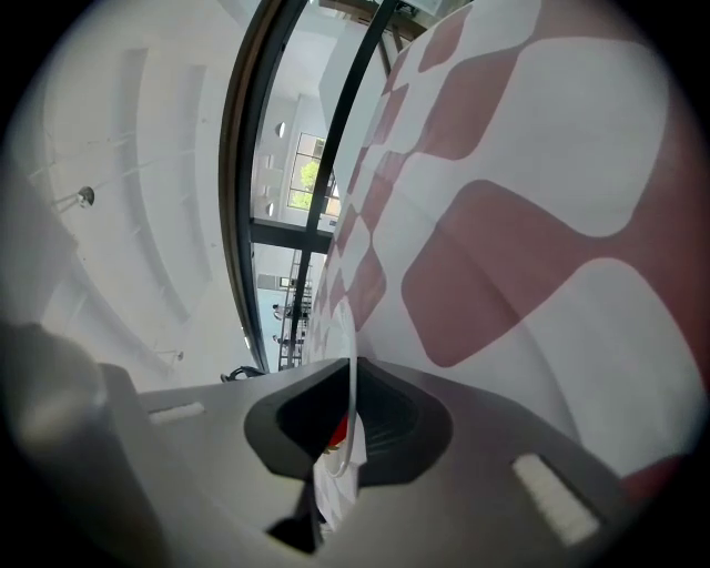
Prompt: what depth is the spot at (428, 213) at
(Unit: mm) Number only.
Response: 103

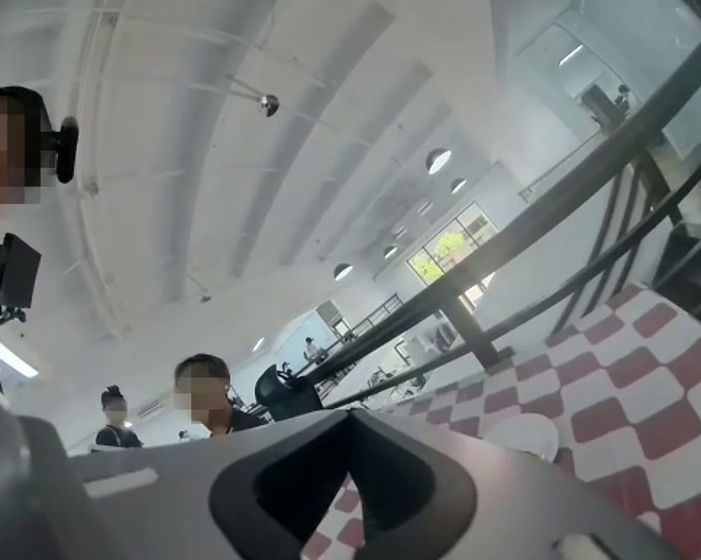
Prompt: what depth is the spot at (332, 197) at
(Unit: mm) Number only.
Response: 4959

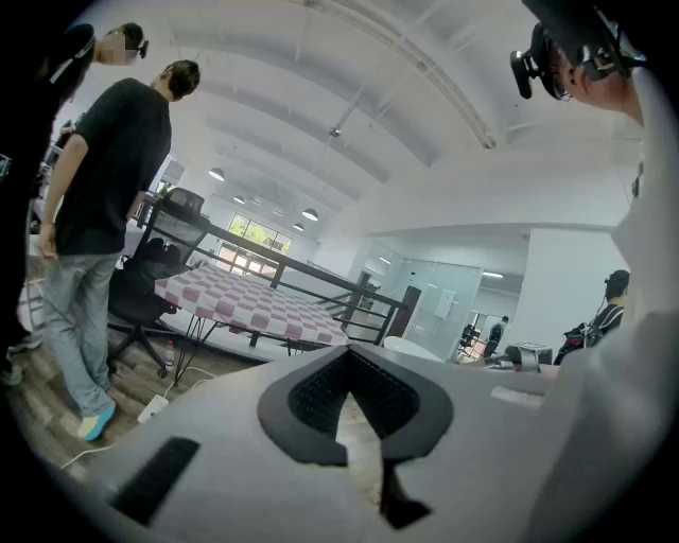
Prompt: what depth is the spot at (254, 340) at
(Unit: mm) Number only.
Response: 1432

